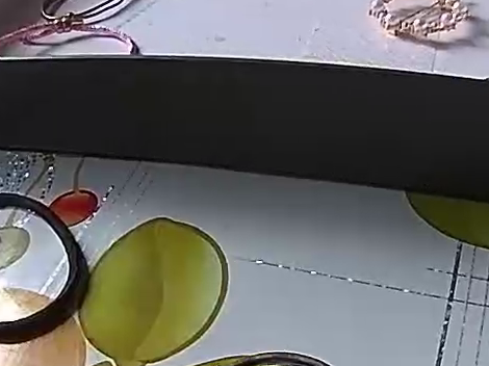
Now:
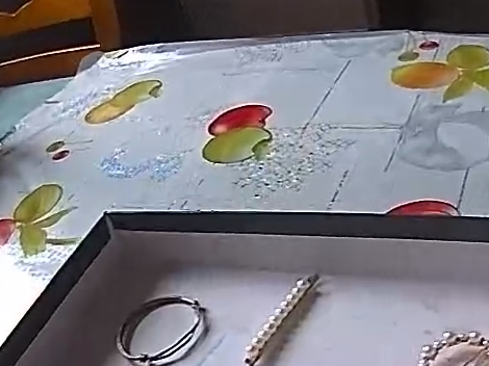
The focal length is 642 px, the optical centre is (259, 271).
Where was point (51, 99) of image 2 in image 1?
out of view
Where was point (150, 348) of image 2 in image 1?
[77, 9]
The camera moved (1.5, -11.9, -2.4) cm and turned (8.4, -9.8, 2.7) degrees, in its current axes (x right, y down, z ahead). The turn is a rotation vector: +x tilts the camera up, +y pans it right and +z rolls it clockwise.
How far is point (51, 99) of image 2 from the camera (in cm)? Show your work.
Match in image 1: out of view, so can't triangulate
Depth ~ 69.1 cm
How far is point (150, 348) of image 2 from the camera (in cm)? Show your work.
Match in image 1: (77, 9)
Lens distortion: too large to triangulate
Depth ~ 33.8 cm
